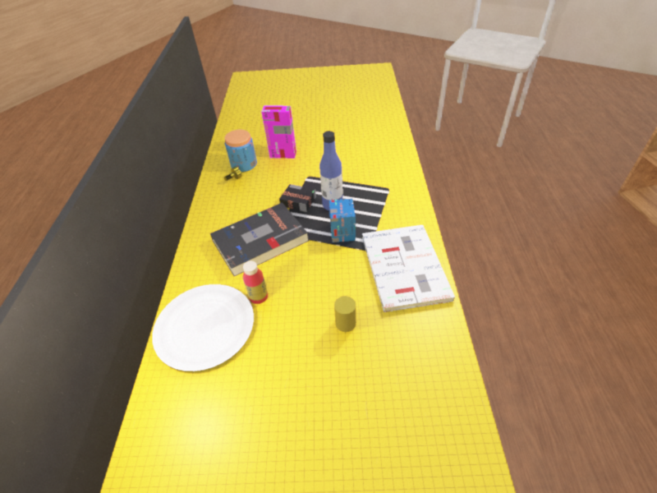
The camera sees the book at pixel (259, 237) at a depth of 1.082 metres.
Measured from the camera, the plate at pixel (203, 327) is 0.935 metres away.
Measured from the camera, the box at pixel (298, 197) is 1.185 metres away.
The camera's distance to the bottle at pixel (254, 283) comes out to 0.920 metres.
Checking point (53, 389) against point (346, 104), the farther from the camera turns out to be point (346, 104).
